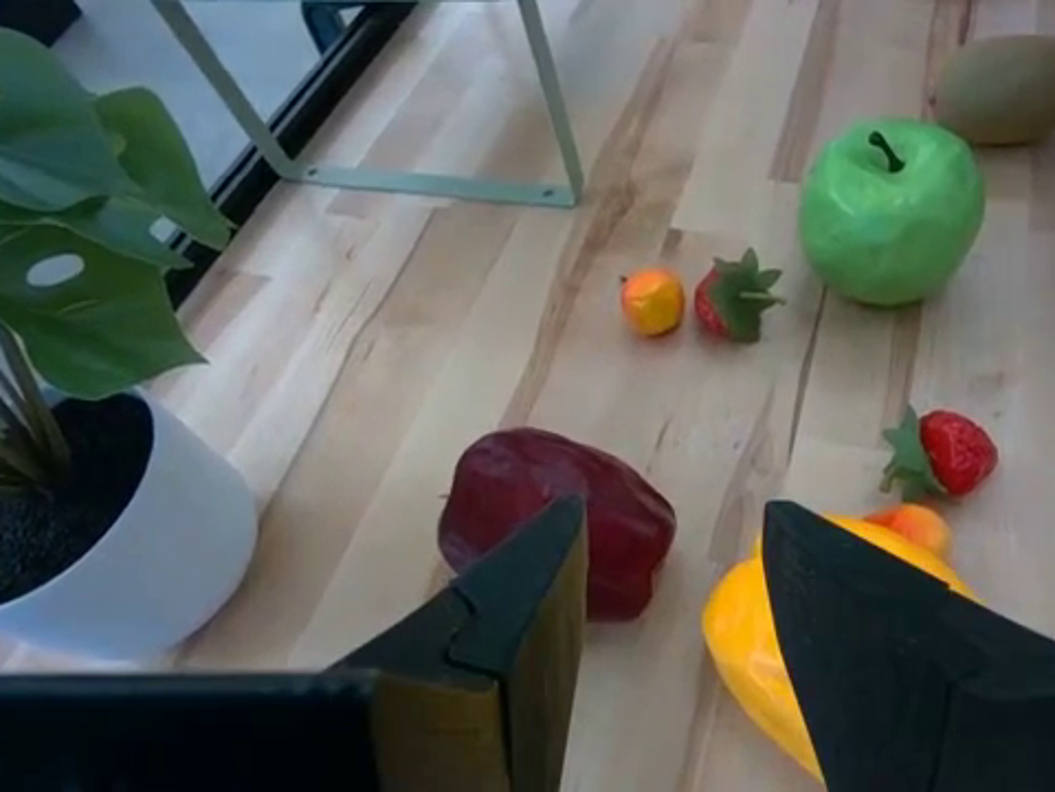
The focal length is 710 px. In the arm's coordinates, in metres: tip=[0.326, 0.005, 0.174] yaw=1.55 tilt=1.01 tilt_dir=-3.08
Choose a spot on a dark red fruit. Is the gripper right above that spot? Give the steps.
Dark red fruit: pixel (526, 478)
Where the gripper would land: (703, 759)
Error right in the picture ≈ -0.053 m
Error up in the picture ≈ 0.076 m
Picture right, in the arm's axes = (cos(yaw), sin(yaw)) = (cos(1.55), sin(1.55)) = (0.021, 1.000)
Picture up, in the arm's axes = (-sin(yaw), cos(yaw)) = (-1.000, 0.021)
Move = error right · picture right + error up · picture up = -0.053 · (0.021, 1.000) + 0.076 · (-1.000, 0.021) = (-0.077, -0.051) m
Goal = tip + move = (0.326, 0.005) + (-0.077, -0.051) = (0.249, -0.046) m
Distance to move = √((-0.077)² + (-0.051)²) = 0.092 m
Lined up (within 0.02 m)? 0.092 ≥ 0.02, so no
